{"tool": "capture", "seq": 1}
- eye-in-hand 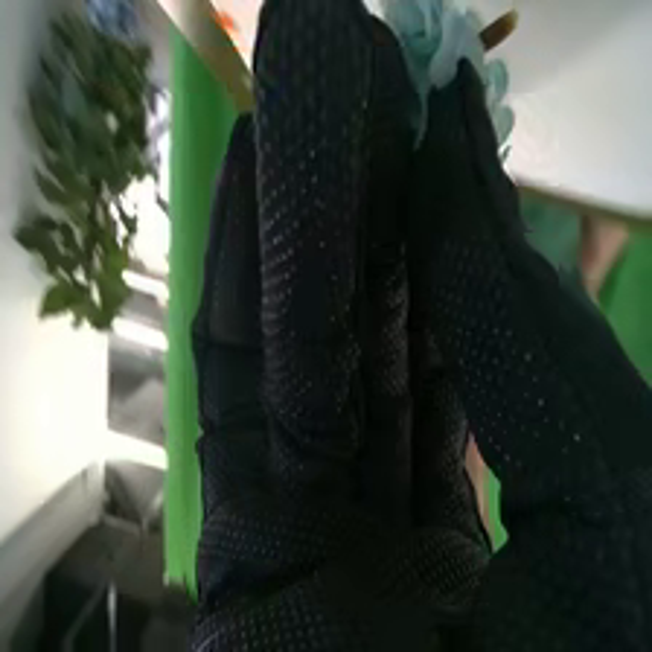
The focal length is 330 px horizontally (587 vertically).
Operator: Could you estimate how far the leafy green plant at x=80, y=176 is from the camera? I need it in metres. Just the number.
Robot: 2.48
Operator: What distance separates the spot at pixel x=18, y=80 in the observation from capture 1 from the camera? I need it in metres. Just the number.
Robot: 2.26
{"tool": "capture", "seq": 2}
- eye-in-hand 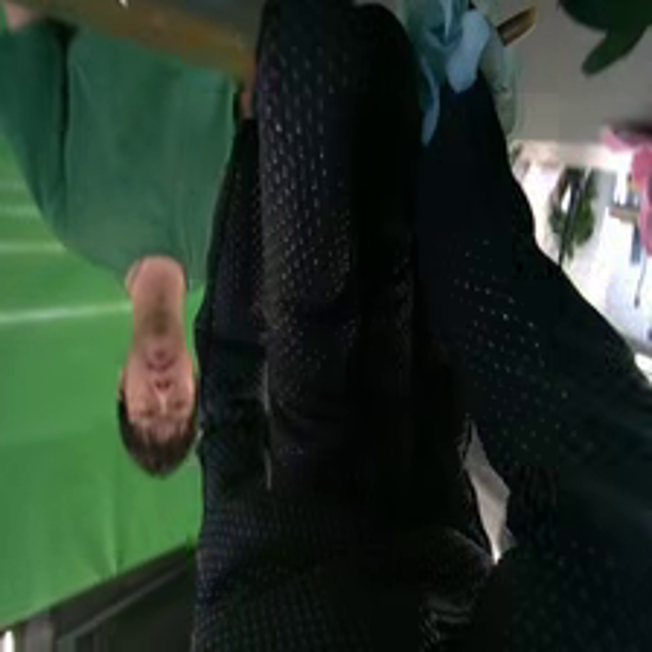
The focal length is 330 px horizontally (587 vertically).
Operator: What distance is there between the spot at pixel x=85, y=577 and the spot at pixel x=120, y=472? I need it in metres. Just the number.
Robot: 0.27
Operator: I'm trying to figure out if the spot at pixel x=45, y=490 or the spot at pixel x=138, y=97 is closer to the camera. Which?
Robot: spot at pixel x=138, y=97
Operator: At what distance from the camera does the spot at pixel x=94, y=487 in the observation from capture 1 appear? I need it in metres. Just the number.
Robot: 3.20
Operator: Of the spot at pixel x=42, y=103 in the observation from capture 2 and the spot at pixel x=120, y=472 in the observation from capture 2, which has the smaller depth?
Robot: spot at pixel x=42, y=103 in the observation from capture 2
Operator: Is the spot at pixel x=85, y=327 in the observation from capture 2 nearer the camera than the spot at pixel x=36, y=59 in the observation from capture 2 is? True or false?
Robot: False.
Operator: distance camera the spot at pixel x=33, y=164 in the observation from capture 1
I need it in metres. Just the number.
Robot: 2.42
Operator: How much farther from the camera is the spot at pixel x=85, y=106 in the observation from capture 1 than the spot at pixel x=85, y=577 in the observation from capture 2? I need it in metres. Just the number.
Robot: 1.10
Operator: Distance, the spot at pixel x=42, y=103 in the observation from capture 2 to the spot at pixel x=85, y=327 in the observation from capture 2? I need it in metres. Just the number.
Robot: 0.75
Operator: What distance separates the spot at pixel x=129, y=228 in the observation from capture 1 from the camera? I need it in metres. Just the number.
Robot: 2.80
